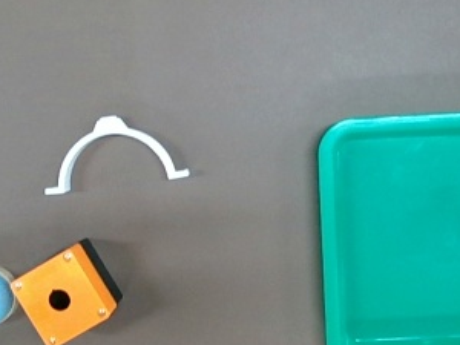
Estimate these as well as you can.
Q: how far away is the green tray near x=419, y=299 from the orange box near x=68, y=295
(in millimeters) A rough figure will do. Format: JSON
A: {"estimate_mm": 365}
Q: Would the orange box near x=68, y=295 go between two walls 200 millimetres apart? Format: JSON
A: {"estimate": true}
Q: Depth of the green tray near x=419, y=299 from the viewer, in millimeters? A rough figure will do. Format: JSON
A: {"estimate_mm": 632}
